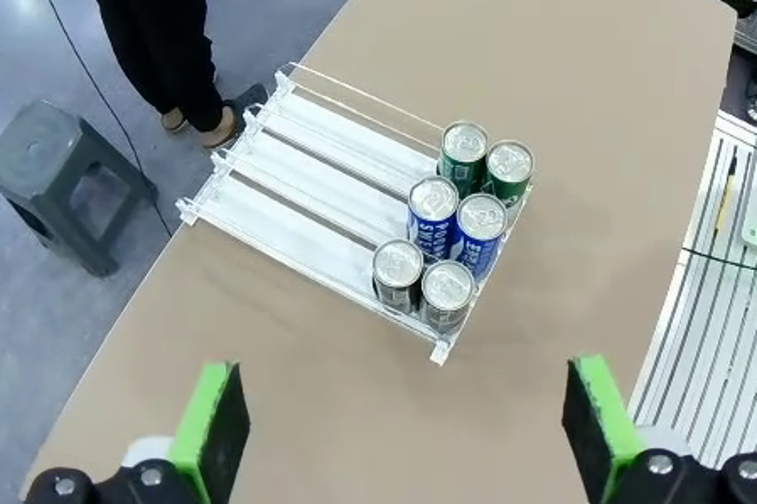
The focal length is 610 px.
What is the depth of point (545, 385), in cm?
66.3
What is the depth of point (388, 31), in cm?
89.6
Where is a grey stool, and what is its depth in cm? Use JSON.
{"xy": [46, 150], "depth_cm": 135.0}
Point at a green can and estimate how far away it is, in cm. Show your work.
Location: (462, 164)
Edge pixels: (441, 159), (485, 162)
Apparent size = sqrt((485 - 441)^2 + (162 - 159)^2) = 44 px
Real size: about 4.7 cm
Distance from the camera = focal length * real size / apparent size = 610 * 4.7 / 44 = 65.2 cm
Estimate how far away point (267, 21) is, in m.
2.111
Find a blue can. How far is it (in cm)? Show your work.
Location: (432, 198)
Edge pixels: (410, 218), (454, 218)
Apparent size = 454 - 410 = 44 px
Real size: about 4.4 cm
Distance from the camera = focal length * real size / apparent size = 610 * 4.4 / 44 = 61.0 cm
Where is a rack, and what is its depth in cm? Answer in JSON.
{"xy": [321, 172], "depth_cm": 78.0}
